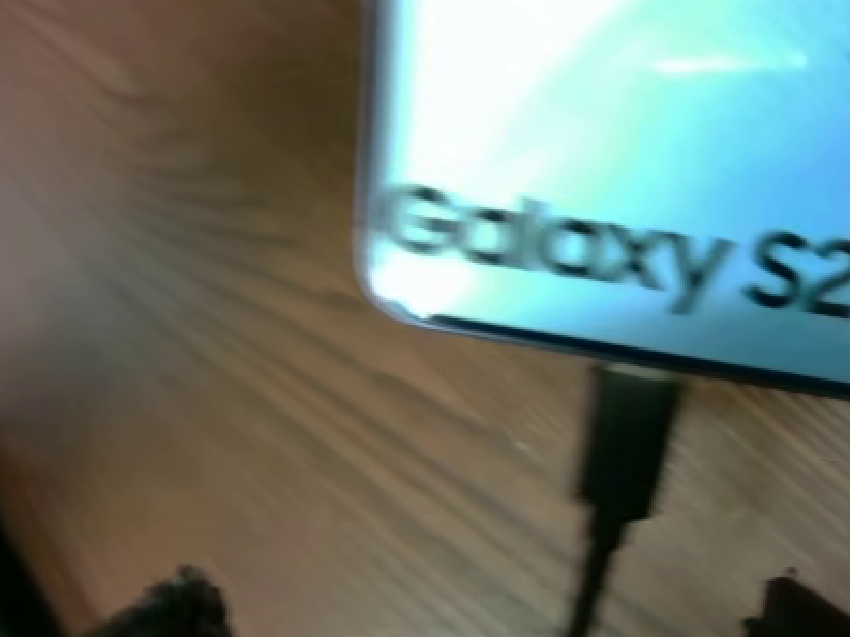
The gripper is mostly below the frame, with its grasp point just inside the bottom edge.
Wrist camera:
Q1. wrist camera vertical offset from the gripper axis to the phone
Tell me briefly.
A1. 59 mm up.

